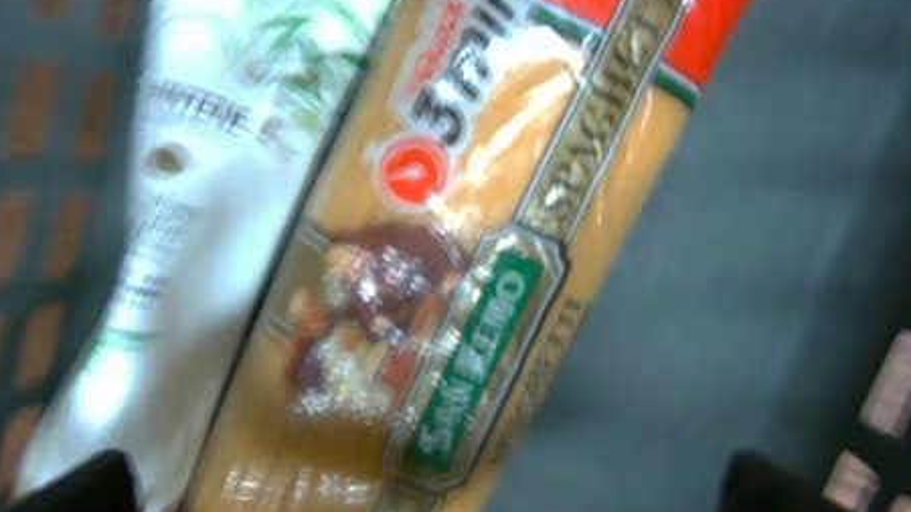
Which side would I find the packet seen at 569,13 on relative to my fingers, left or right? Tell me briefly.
Right, I think.
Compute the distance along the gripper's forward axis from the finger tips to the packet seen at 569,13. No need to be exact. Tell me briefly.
Approximately 10 centimeters.
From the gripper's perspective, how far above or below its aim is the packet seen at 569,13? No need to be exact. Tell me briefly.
A correction of 5 centimeters up.
